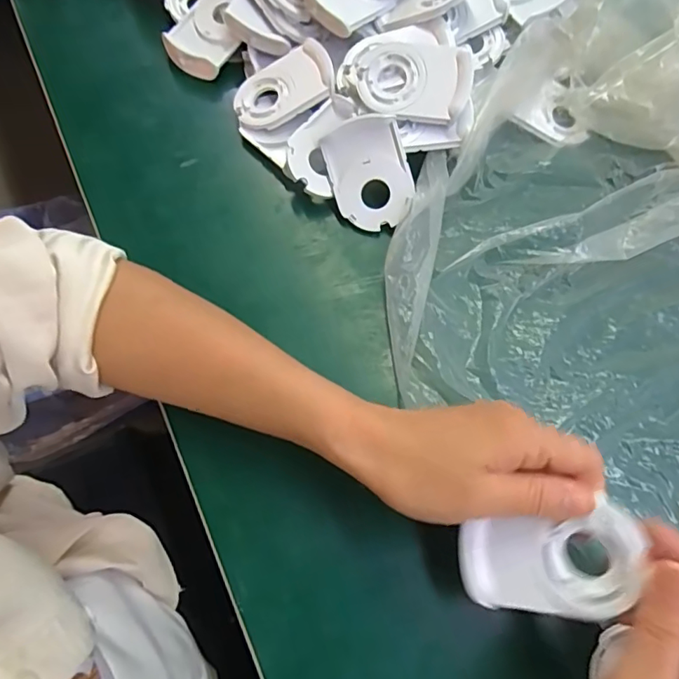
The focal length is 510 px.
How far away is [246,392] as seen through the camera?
10.80 inches

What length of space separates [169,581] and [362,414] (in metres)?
0.265

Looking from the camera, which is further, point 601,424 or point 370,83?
point 370,83

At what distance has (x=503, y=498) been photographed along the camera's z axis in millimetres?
236

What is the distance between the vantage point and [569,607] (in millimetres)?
238

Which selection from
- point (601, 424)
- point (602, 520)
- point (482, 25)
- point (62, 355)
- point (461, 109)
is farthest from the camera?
point (482, 25)

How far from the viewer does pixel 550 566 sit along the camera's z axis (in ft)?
0.809

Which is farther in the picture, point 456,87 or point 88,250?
point 456,87

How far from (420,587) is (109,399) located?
79.5 cm

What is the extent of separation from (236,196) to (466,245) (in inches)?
7.08

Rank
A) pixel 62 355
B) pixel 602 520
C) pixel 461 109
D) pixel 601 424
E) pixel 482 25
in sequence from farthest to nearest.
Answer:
pixel 482 25 > pixel 461 109 > pixel 601 424 > pixel 62 355 > pixel 602 520

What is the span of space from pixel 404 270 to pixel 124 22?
1.160 ft

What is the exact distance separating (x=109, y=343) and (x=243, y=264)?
0.116m

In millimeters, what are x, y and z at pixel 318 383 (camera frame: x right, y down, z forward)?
(-10, 23, 277)

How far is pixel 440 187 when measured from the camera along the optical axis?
1.186 feet

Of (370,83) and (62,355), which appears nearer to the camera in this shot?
(62,355)

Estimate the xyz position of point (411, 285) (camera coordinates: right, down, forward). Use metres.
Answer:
(0.050, -0.038, 0.347)

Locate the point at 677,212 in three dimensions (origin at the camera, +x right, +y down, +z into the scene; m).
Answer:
(0.238, -0.090, 0.341)

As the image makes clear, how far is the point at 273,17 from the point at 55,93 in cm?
19.1

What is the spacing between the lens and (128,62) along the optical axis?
1.470ft

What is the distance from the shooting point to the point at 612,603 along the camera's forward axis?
0.228 meters

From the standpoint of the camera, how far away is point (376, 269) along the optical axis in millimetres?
373

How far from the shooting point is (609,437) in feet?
1.055
